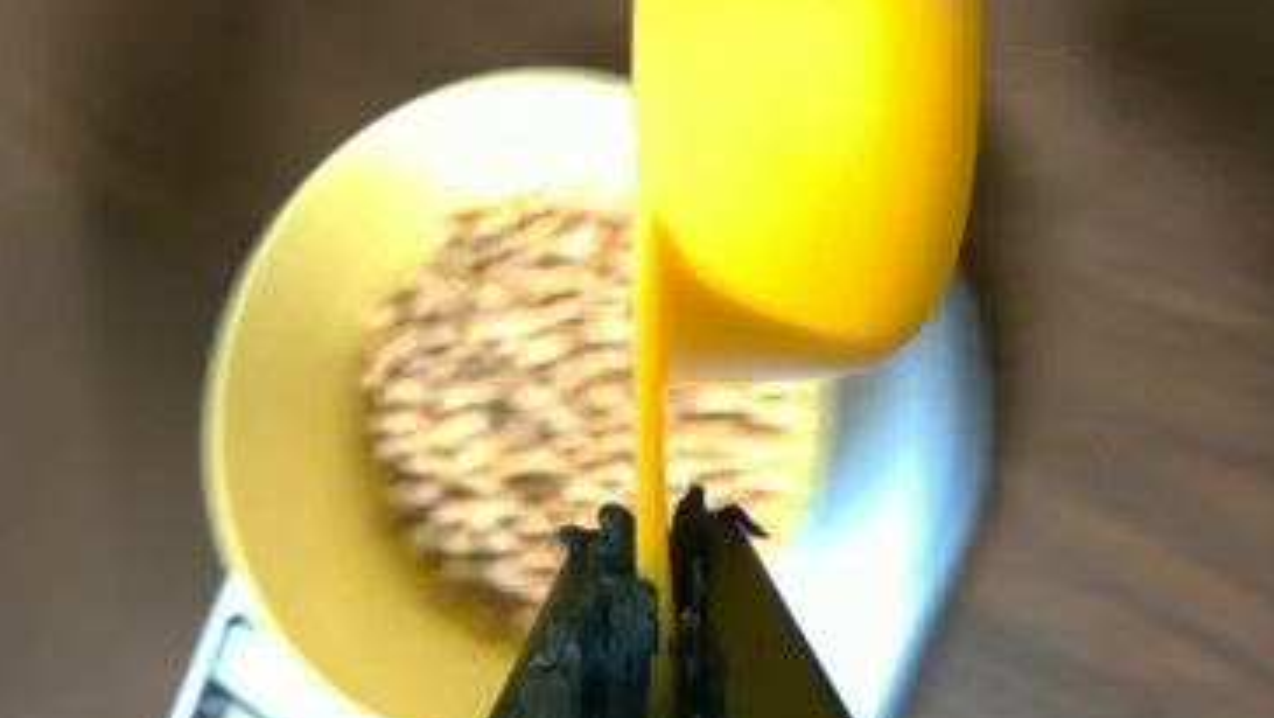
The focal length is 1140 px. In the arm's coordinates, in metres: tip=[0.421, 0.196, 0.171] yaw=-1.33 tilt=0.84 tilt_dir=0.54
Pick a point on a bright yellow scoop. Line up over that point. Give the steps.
Bright yellow scoop: at (806, 1)
Going straight down, the gripper lands at: (861, 643)
Error right in the picture ≈ 0.020 m (as if seen from straight overhead; perspective puts the point's pixel left of the landing spot)
Error up in the picture ≈ 0.050 m
Picture right, in the arm's axes = (cos(yaw), sin(yaw)) = (cos(-1.33), sin(-1.33)) = (0.238, -0.971)
Picture up, in the arm's axes = (-sin(yaw), cos(yaw)) = (0.971, 0.238)
Move = error right × picture right + error up × picture up = 0.020 × (0.238, -0.971) + 0.050 × (0.971, 0.238) = (0.053, -0.008) m
New position = tip + move = (0.421, 0.196) + (0.053, -0.008) = (0.474, 0.188) m
Length of the move = √(0.053² + (-0.008)²) = 0.054 m
Already lined up (within 0.02 m)? 0.054 ≥ 0.02, so no
